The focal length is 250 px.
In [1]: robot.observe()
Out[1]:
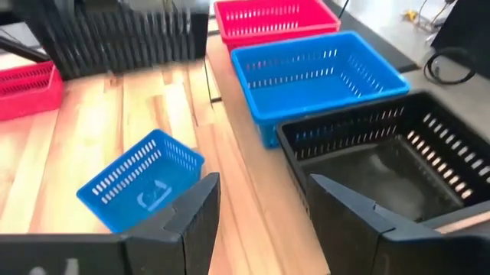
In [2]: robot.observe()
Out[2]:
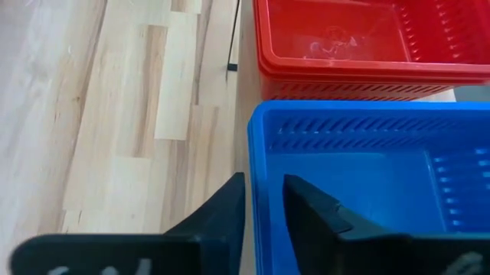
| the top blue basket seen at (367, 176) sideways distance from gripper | right 7.7 cm |
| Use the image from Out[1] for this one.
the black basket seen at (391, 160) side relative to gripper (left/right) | right |
